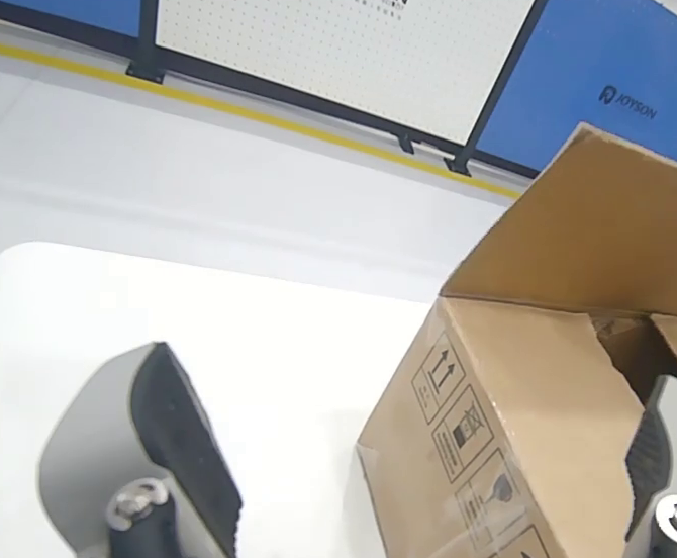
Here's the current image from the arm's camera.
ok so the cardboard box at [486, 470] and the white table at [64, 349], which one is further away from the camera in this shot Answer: The white table
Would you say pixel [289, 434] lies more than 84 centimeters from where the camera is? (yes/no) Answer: No
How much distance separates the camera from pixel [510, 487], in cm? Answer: Approx. 19.7 centimeters
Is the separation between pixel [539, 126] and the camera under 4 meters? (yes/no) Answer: Yes
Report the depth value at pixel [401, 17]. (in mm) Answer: Approx. 2168 millimeters
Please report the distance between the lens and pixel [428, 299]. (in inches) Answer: Approx. 65.6 inches
